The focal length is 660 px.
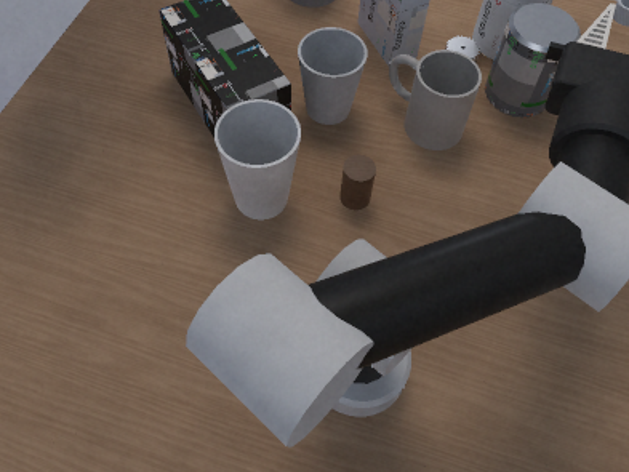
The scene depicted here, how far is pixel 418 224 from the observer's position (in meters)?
0.671

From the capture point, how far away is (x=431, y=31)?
0.808 metres

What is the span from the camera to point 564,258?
0.390 meters

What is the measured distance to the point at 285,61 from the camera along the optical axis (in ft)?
2.541

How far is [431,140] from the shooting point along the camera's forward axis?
703 mm

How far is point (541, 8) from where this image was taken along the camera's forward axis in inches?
26.60

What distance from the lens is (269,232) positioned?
2.166ft

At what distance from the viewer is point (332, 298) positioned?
34.1cm
